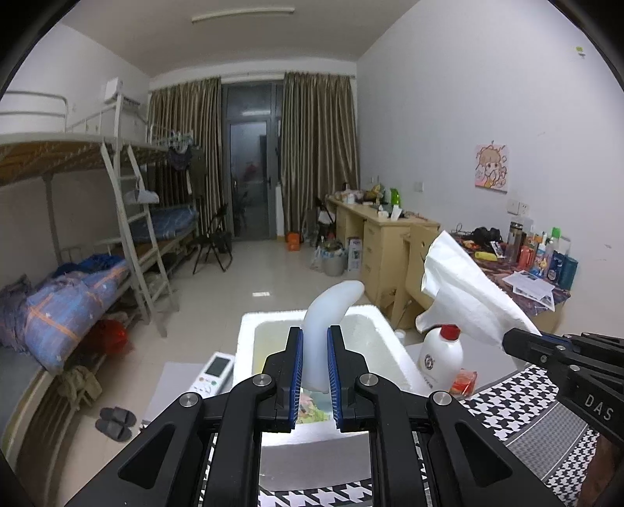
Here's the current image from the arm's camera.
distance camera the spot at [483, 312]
about 12.4 centimeters

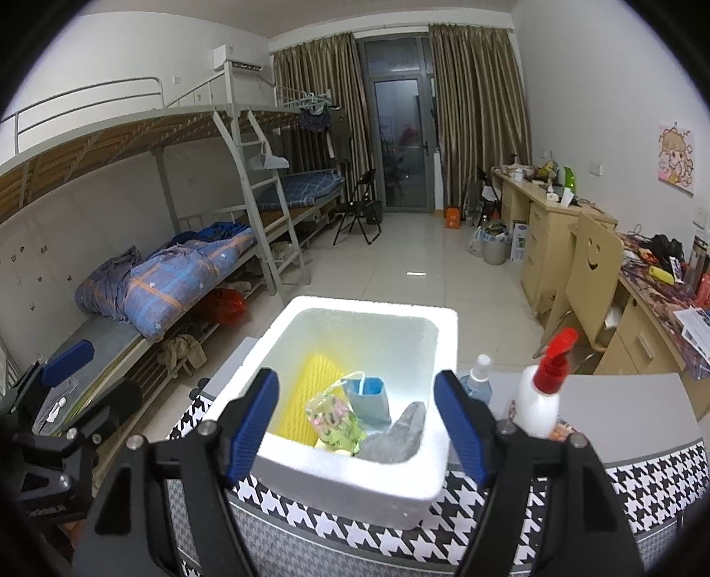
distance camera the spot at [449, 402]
about 9.8 centimeters

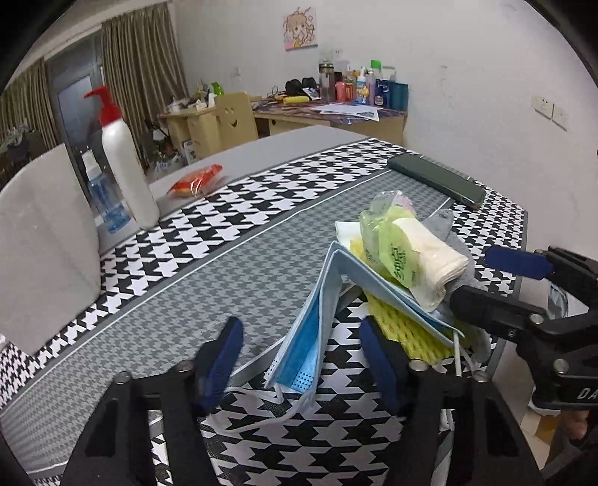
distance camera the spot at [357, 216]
about 23.8 centimeters

